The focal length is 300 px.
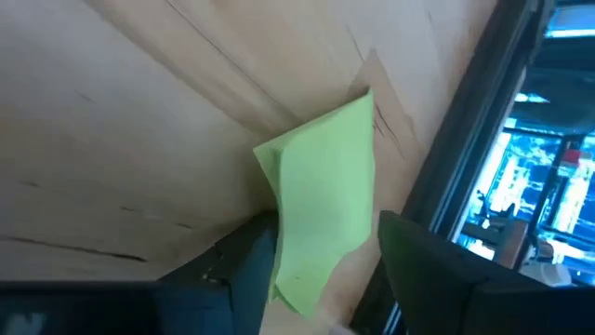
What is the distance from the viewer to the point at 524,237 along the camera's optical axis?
1.256 meters

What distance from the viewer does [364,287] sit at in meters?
0.183

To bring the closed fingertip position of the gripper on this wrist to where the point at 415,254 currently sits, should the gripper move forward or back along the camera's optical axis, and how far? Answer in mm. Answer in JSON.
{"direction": "back", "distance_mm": 31}

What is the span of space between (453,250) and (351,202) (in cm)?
5.3

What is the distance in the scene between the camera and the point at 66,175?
0.200 feet

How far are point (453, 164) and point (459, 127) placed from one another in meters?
0.028

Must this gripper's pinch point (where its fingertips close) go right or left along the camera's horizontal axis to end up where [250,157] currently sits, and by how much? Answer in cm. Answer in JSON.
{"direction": "left", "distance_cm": 2.6}

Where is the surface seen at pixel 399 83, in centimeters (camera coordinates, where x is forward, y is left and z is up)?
(15.1, -5.0, 4.3)

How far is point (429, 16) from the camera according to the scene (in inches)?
6.13

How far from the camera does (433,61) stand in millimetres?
174

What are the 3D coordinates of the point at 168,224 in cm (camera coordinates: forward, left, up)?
(8.0, 3.5, -1.5)

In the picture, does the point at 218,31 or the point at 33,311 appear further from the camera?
the point at 218,31

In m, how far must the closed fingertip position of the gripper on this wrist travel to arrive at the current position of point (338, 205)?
0.011

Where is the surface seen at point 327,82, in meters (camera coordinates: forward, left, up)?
(0.112, -0.011, 0.032)

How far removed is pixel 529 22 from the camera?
24.2 centimetres

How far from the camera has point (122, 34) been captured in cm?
6.2

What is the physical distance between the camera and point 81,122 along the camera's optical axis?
0.061 meters

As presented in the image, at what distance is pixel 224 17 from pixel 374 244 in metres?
0.145

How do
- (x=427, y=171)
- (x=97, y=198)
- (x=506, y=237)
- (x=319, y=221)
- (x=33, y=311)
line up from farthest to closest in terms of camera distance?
(x=506, y=237) > (x=427, y=171) > (x=319, y=221) > (x=97, y=198) > (x=33, y=311)

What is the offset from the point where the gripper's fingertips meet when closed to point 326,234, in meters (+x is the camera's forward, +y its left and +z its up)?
(0.009, 0.000, -0.007)

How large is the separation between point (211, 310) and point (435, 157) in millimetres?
193

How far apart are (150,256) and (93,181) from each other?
0.082 ft

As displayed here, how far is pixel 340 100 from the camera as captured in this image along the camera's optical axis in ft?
0.393

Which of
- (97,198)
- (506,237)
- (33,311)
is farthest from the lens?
(506,237)

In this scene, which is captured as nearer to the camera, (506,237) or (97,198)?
(97,198)

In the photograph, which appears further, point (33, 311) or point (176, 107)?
point (176, 107)
